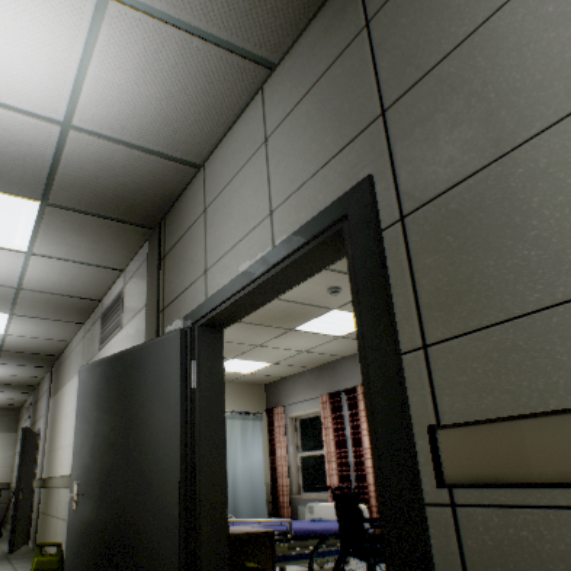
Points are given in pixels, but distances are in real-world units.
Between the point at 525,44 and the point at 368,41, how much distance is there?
79 centimetres

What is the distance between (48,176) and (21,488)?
6.32 meters

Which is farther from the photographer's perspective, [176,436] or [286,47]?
[176,436]

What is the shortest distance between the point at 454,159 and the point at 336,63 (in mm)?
969

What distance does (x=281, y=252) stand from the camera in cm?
240

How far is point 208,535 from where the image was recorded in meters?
2.66

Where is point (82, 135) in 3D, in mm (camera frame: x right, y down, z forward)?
(-1398, -1012, 3083)

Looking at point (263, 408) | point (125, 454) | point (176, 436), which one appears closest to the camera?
point (176, 436)

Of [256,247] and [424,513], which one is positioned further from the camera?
[256,247]

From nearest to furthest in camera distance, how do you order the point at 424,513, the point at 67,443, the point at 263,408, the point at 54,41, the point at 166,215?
the point at 424,513 < the point at 54,41 < the point at 166,215 < the point at 67,443 < the point at 263,408

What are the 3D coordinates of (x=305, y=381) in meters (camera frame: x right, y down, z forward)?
(0.38, 2.11, 10.10)

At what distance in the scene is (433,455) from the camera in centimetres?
145

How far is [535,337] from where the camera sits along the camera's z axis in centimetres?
134

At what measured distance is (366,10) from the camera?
7.26 ft

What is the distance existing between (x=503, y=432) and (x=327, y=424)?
26.5ft

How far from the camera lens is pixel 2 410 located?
12754mm

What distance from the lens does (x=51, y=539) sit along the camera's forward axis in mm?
6236

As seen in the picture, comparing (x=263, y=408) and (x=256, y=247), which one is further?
(x=263, y=408)

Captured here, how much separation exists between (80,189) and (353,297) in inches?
105

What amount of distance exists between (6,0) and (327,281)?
13.8 feet

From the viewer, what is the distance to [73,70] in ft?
8.59

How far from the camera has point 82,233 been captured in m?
4.20

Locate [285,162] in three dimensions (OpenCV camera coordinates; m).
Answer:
(-0.02, -0.65, 2.56)
